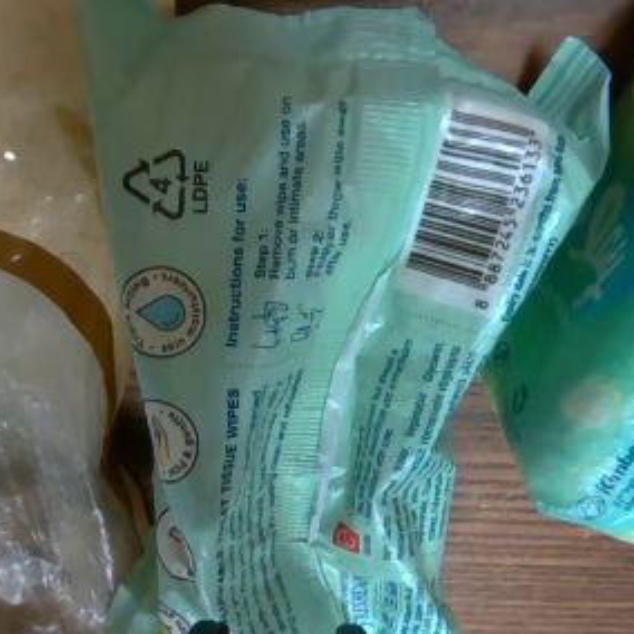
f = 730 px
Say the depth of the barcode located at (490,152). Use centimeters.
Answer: 10 centimeters
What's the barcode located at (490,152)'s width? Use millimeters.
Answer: 14 millimeters
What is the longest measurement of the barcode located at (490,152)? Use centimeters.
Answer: 3 centimeters
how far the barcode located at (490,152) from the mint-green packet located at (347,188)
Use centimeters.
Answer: 2 centimeters
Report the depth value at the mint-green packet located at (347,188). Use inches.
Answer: 4 inches
